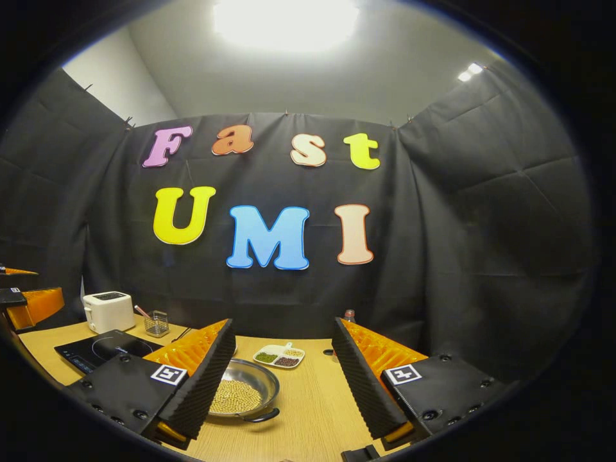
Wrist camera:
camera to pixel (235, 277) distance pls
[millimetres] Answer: approx. 822 millimetres
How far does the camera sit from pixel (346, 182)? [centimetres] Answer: approx. 99.9 centimetres
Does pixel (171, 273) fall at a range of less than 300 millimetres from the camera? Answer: no
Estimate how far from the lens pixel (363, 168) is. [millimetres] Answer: approx. 1034 millimetres
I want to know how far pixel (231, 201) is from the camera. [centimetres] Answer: approx. 90.2 centimetres
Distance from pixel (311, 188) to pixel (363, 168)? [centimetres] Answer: approx. 32.5 centimetres
